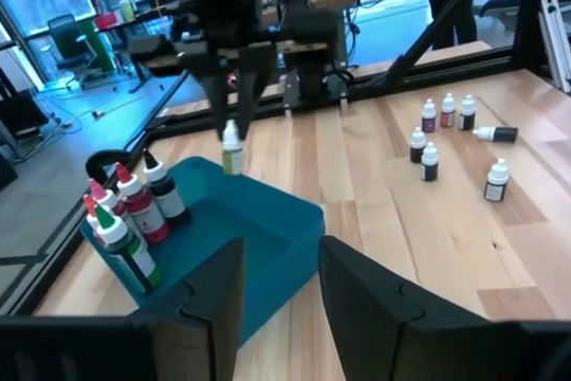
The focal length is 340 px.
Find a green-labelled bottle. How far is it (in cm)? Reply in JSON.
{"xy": [127, 249], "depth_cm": 35.6}
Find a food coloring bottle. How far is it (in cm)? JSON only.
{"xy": [139, 201], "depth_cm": 42.3}
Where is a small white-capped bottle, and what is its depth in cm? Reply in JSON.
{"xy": [498, 175], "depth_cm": 35.2}
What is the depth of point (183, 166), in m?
0.487
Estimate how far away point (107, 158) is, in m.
0.661
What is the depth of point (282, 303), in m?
0.332
